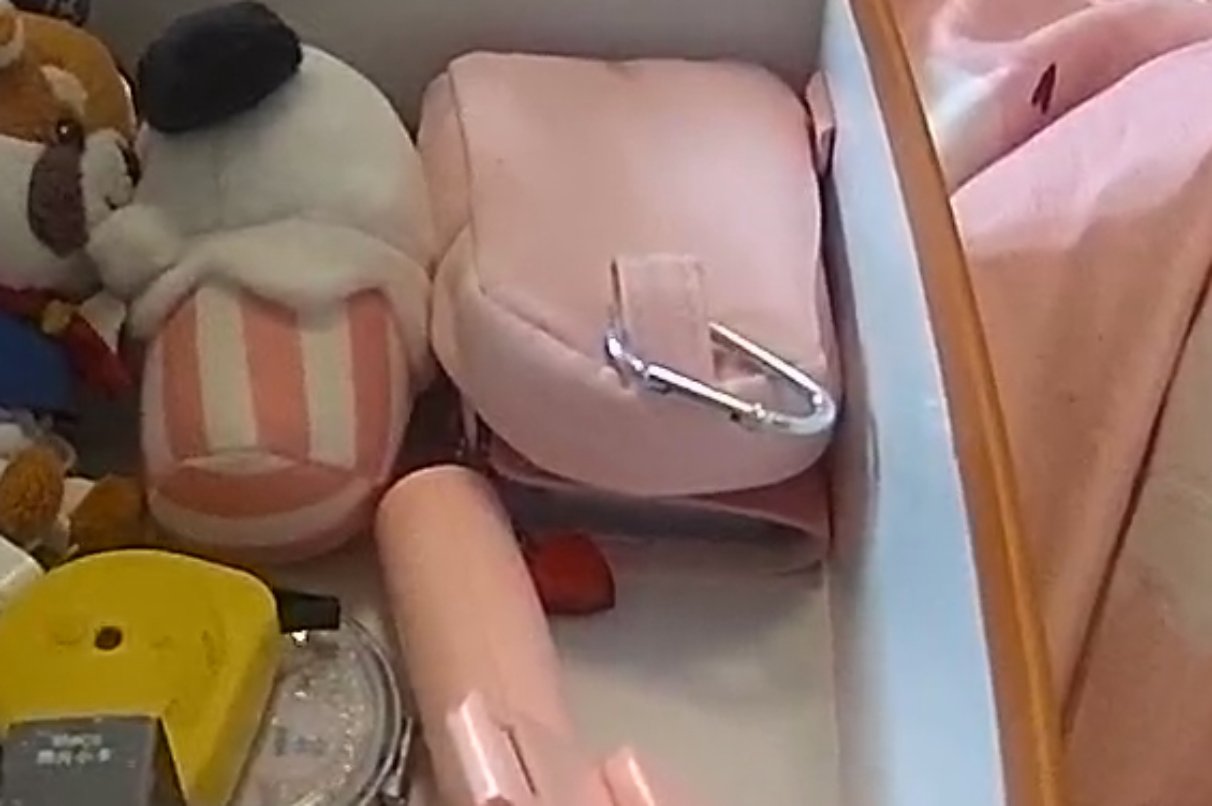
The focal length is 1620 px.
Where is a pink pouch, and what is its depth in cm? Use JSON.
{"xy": [618, 249], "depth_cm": 31.3}
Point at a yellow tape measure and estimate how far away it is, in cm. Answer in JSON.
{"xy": [136, 661], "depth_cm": 28.0}
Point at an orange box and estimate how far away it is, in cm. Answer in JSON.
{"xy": [959, 423], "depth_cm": 20.9}
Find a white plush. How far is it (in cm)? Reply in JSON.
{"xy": [264, 318], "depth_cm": 31.2}
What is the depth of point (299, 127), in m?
0.318
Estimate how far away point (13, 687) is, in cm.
27.5
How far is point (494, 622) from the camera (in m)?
0.296
